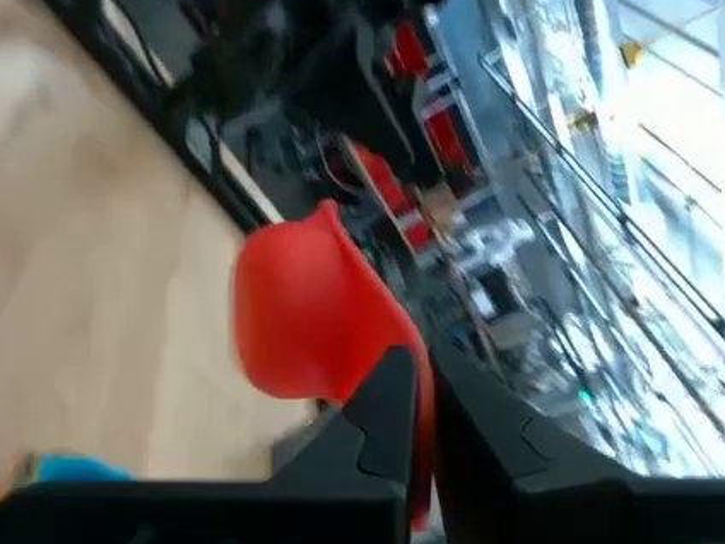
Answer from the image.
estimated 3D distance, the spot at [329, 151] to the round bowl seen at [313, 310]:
387.1 cm
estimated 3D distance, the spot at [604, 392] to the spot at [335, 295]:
576.0 cm
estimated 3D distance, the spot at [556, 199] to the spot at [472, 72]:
146.4 cm
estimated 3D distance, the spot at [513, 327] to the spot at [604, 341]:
87.3 cm
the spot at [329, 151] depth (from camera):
390.5 cm
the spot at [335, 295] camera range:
13.6 cm
